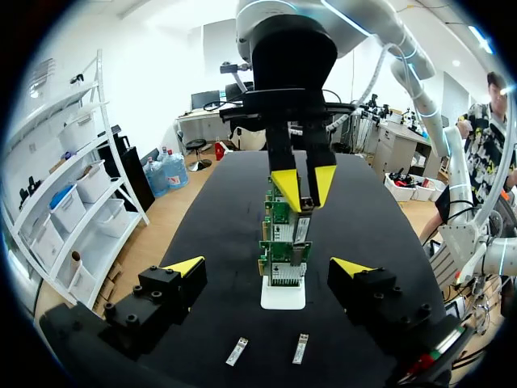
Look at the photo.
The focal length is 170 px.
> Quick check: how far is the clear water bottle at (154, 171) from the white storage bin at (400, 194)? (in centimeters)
282.1 centimeters.
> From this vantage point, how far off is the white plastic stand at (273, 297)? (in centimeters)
27.0 centimeters.
